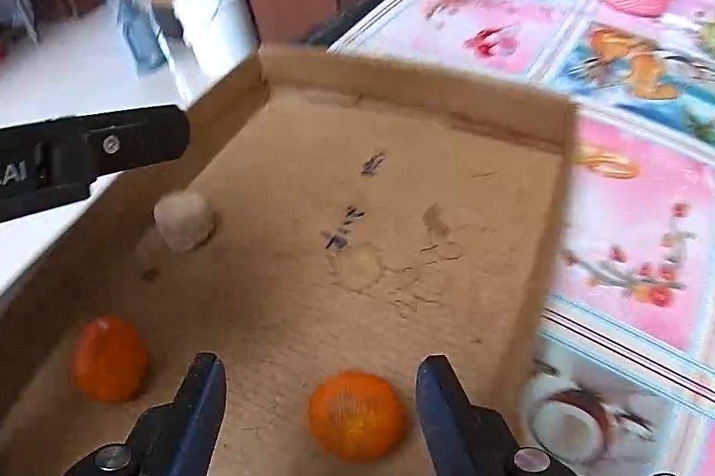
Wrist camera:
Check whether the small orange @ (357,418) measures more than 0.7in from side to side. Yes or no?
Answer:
Yes.
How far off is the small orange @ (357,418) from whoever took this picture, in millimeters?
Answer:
Roughly 148mm.
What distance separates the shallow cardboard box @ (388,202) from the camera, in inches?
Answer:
Roughly 9.3in.
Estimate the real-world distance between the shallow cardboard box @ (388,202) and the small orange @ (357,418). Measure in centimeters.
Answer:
Roughly 11.9cm.
